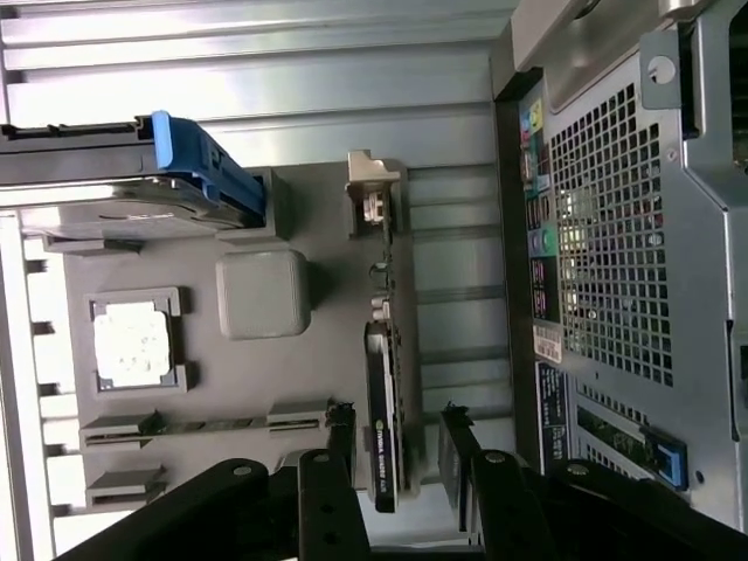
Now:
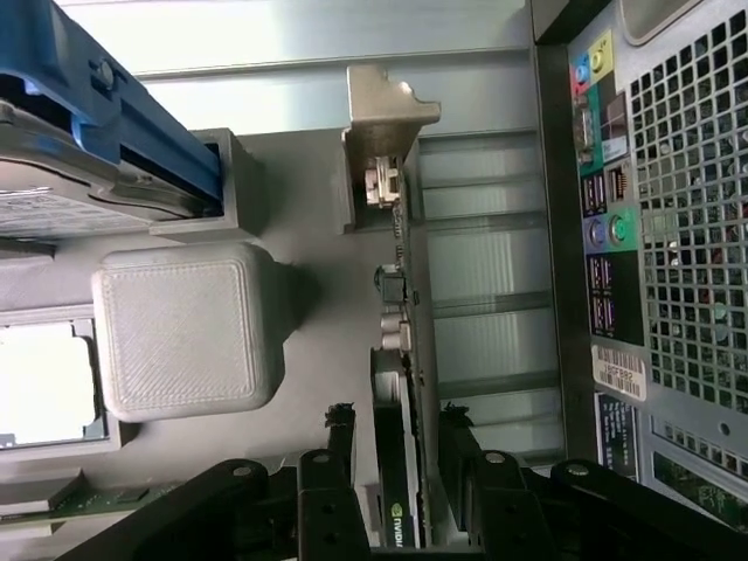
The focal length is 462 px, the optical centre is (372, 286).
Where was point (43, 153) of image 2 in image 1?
[185, 200]
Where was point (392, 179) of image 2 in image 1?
[379, 207]
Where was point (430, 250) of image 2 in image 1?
[415, 252]
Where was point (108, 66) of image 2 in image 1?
[217, 150]
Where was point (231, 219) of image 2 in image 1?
[271, 229]
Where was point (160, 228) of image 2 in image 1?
[223, 235]
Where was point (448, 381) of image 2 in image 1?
[427, 351]
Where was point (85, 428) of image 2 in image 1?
[162, 377]
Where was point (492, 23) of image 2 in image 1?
[464, 82]
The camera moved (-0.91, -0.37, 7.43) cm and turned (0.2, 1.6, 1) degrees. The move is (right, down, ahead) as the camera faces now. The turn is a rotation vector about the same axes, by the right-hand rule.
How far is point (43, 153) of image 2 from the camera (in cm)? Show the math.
Same point in image 1: (185, 200)
Lens distortion: small
Without the rotation = (185, 200) rotated by (-0.2, -1.6, -1) degrees = (168, 204)
Shift in x = 168 - 43 = 125 px
Pixels from centre = 168 - 372 = -204 px
Depth = (focal length * move right - pixels from centre * move ahead) / shift = (462 * (-0.91) - (-204) * 7.43) / 125 = (-420.42 - (-1515.72)) / 125 = 1095.3 / 125 = 8.8 cm
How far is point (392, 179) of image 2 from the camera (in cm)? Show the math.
Same point in image 1: (379, 207)
Lens distortion: small
Without the rotation = (379, 207) rotated by (-0.2, -1.6, -1) degrees = (365, 209)
Shift in y = 209 - 179 = 30 px
Pixels from centre = 209 - 286 = -77 px
Depth = (focal length * move down - pixels from centre * move ahead) / shift = (462 * (-0.37) - (-77) * 7.43) / 30 = (-170.94 - (-572.11)) / 30 = 401.17 / 30 = 13.4 cm
